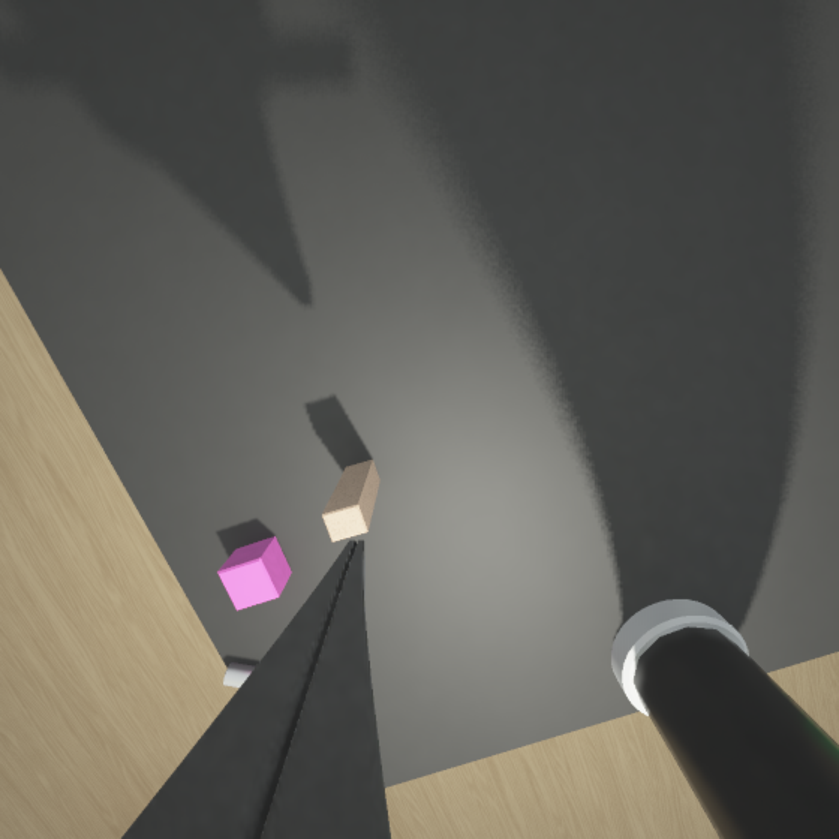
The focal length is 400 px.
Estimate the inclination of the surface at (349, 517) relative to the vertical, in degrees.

89

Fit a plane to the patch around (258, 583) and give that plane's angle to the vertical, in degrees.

90

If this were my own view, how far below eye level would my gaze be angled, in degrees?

78

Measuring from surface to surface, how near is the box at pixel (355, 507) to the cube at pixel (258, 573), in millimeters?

65

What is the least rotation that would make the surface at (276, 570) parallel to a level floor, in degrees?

90

